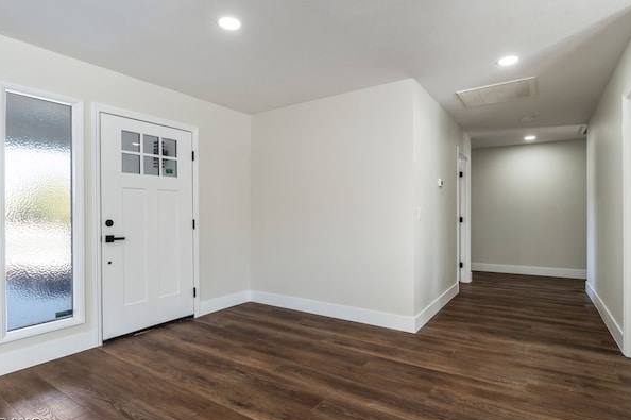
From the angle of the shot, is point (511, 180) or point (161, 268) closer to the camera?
point (161, 268)

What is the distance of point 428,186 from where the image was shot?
13.1 feet

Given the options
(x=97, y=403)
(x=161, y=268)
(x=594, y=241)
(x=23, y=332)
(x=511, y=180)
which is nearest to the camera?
(x=97, y=403)

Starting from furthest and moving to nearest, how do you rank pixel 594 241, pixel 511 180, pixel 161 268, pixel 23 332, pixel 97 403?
pixel 511 180 > pixel 594 241 > pixel 161 268 > pixel 23 332 > pixel 97 403

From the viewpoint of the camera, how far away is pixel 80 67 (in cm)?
318

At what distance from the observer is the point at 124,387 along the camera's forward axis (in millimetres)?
2485

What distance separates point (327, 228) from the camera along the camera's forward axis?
13.8ft

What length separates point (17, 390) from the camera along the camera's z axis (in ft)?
8.07

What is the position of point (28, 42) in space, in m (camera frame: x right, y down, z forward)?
(-2.27, -1.33, 2.83)

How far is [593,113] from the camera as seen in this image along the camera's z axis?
464 centimetres

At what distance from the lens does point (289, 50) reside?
2946mm

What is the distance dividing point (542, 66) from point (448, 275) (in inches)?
108

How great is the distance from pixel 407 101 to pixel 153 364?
3.31 metres

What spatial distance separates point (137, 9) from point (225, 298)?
3273 millimetres

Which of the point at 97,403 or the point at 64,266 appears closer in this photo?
the point at 97,403

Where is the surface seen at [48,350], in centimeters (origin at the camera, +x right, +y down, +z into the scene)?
(-219, 115, 294)

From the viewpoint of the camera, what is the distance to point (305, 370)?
2.72 metres

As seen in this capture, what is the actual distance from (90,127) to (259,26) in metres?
1.87

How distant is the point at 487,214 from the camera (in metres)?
7.25

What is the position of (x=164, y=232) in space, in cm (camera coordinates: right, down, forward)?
(-163, 24, 384)

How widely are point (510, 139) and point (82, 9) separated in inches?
255

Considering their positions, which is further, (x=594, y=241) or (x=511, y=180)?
(x=511, y=180)

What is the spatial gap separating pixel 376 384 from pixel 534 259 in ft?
18.8
